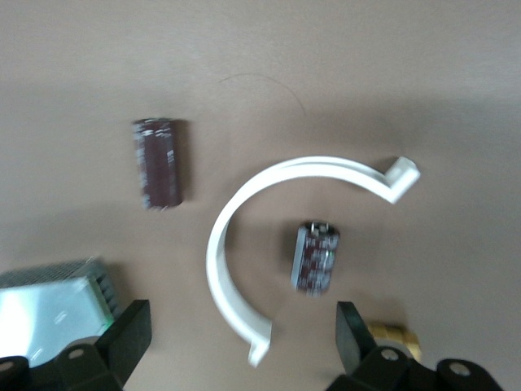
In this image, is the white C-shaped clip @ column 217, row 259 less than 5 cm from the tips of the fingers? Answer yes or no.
no
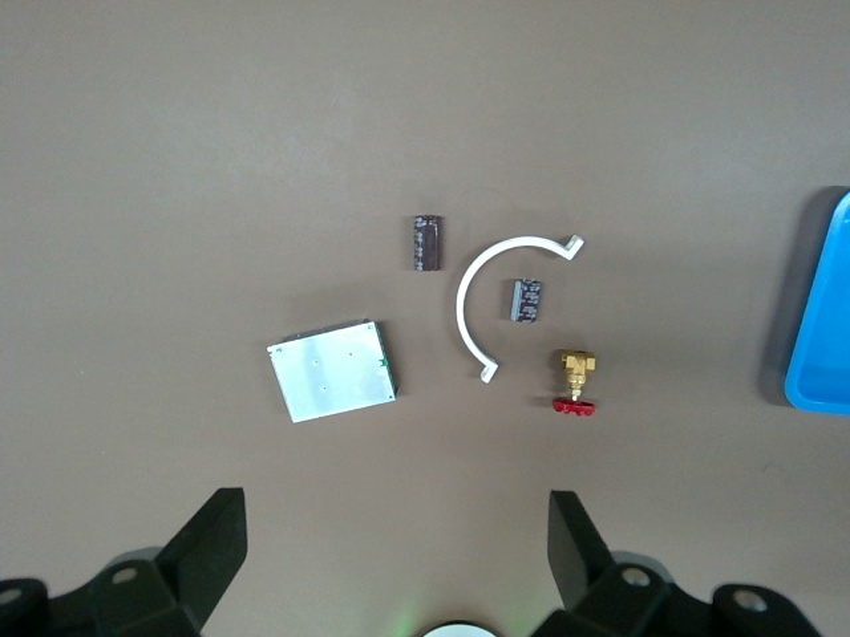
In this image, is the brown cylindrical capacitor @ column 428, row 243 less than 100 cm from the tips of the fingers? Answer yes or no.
yes
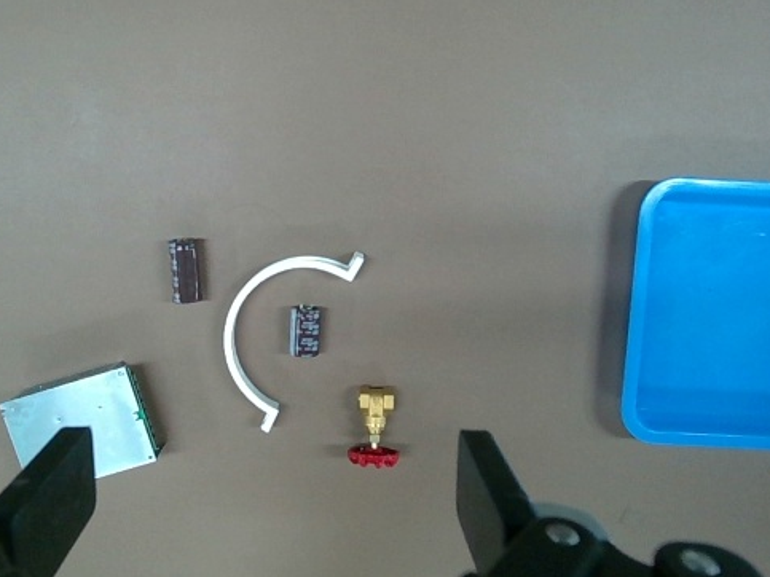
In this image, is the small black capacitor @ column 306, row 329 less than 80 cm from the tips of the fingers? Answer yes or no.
yes
